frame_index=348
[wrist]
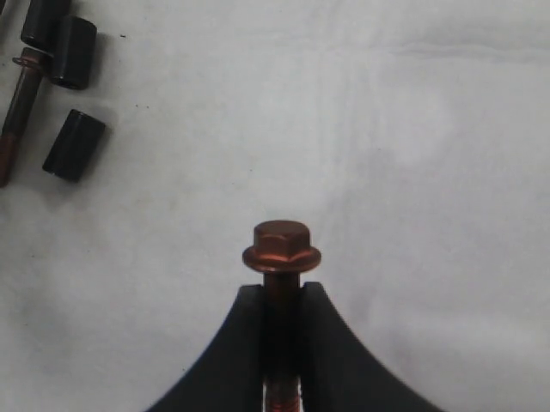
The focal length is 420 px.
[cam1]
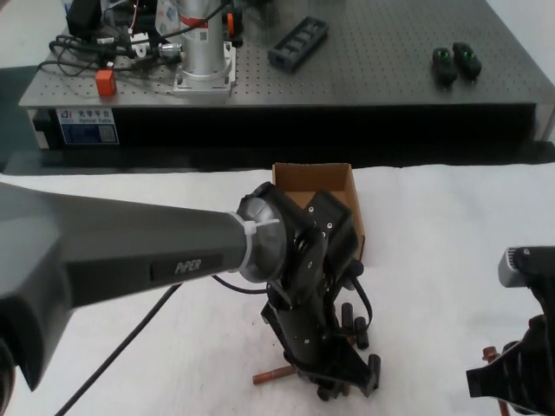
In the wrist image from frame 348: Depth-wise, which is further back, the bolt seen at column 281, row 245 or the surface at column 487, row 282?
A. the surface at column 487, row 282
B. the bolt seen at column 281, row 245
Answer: A
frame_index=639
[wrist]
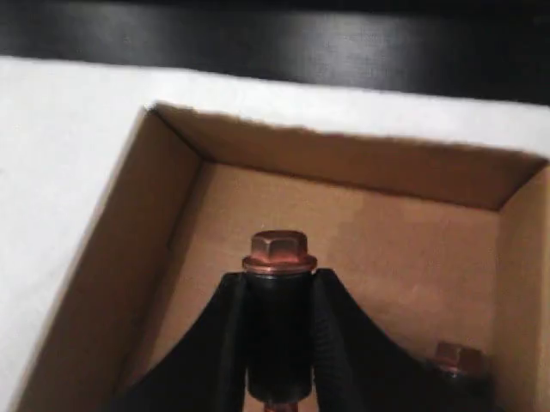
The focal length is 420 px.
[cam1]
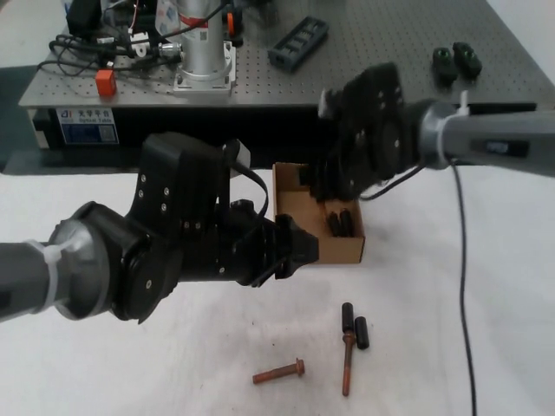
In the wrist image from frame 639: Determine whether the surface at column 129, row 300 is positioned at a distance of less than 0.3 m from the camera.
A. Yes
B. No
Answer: A
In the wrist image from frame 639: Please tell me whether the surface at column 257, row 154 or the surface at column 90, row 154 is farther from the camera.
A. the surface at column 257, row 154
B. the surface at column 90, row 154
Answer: B
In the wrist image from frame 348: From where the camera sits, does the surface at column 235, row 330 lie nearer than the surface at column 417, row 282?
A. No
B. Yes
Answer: B
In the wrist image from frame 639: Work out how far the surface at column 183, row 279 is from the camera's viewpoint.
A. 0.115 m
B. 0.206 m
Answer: B
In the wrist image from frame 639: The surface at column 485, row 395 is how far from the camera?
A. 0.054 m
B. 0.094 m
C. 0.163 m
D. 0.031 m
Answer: C
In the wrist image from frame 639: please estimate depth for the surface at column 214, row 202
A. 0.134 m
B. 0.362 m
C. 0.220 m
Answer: C
